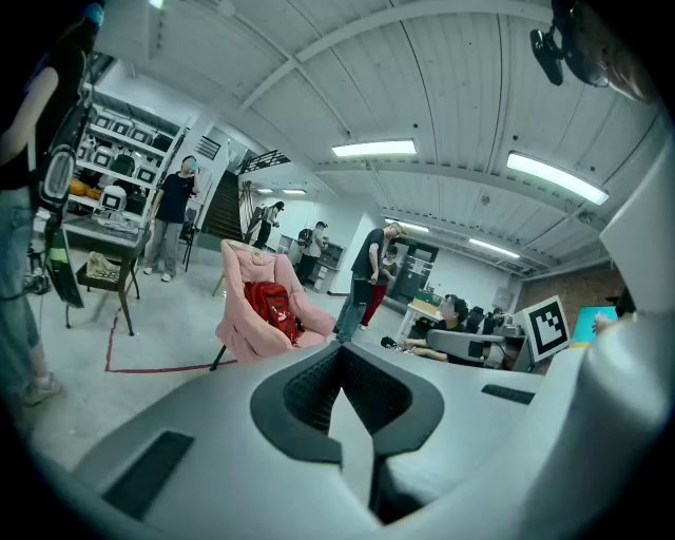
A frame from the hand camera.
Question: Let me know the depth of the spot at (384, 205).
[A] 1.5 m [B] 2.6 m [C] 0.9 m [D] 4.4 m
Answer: [D]

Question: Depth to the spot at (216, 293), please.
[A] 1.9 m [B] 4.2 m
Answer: [A]

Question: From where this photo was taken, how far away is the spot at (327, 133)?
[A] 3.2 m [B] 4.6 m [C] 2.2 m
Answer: [C]

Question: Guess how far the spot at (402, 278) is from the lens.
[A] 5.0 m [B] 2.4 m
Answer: [A]

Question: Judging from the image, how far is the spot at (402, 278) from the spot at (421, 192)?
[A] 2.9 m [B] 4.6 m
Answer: [A]

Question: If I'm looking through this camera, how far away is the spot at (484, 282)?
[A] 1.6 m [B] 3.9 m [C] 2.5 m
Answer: [B]

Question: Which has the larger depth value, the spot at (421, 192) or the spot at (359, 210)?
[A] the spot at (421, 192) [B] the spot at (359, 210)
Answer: [B]

